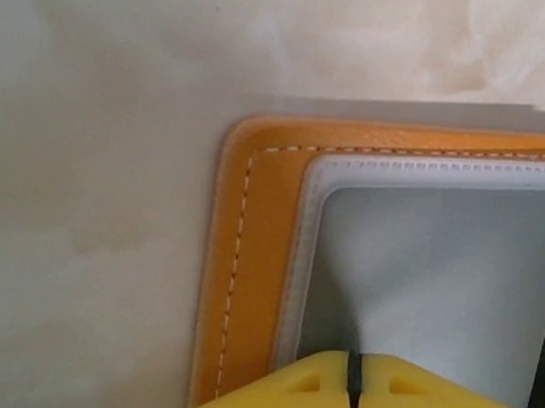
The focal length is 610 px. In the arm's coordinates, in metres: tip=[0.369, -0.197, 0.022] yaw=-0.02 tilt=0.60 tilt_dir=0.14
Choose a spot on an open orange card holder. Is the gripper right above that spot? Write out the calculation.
Open orange card holder: pixel (244, 267)
Where the gripper would land: (327, 358)
Offset right in the picture ≈ -0.014 m
Offset up in the picture ≈ 0.023 m
Picture right, in the arm's axes = (cos(yaw), sin(yaw)) = (cos(-0.02), sin(-0.02)) = (1.000, -0.020)
Picture up, in the arm's axes = (-sin(yaw), cos(yaw)) = (0.020, 1.000)
Move = offset right · picture right + offset up · picture up = -0.014 · (1.000, -0.020) + 0.023 · (0.020, 1.000) = (-0.014, 0.023) m
New position = tip + move = (0.369, -0.197) + (-0.014, 0.023) = (0.355, -0.174) m
Distance to move = √((-0.014)² + 0.023²) = 0.027 m
Lined up (within 0.02 m)? 0.027 ≥ 0.02, so no
